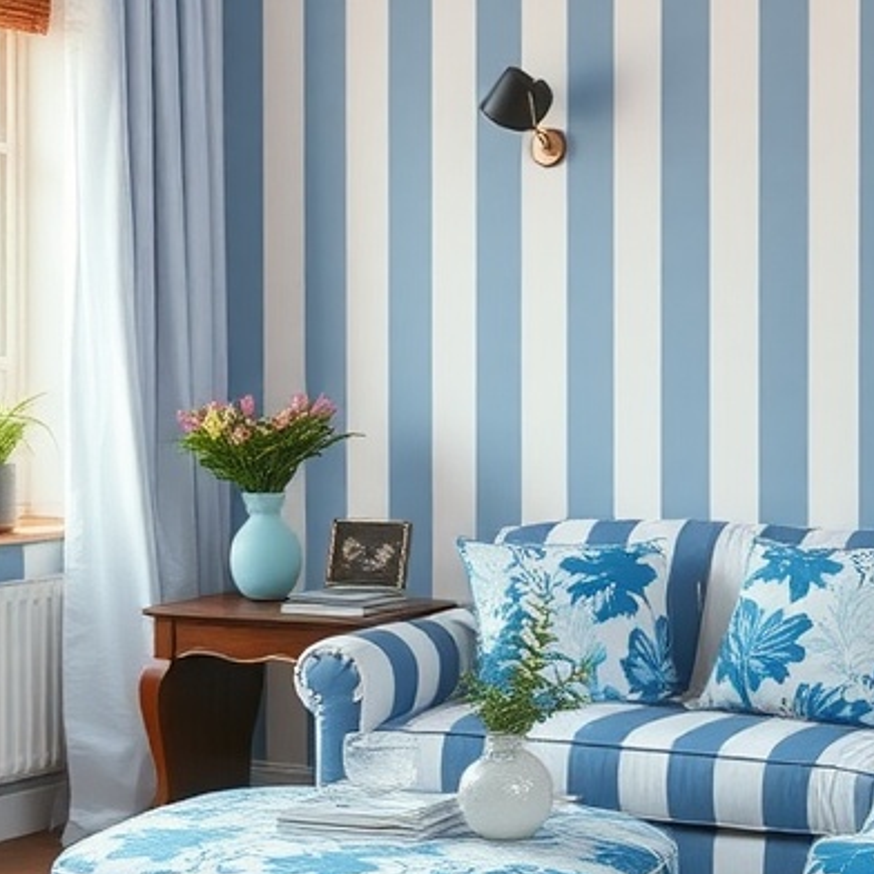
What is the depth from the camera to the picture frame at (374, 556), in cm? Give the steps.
Edges: (327, 557), (410, 557)
Physical size across the view ≈ 20.1 cm
Size in pixels = 410 - 327 = 83 px
Focal length ≈ 2160 px
Depth = focal length * physical size / size in pixels = 2160 * 20.1 / 83 = 523.1 cm
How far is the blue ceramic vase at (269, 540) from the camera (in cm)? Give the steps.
Edges: (265, 493), (265, 601)
Physical size across the view ≈ 25.7 cm
Size in pixels = 601 - 493 = 108 px
Depth = focal length * physical size / size in pixels = 2160 * 25.7 / 108 = 514.0 cm
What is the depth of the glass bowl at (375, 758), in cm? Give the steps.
Edges: (343, 762), (418, 762)
Physical size across the view ≈ 15.0 cm
Size in pixels = 418 - 343 = 75 px
Depth = focal length * physical size / size in pixels = 2160 * 15.0 / 75 = 432.0 cm
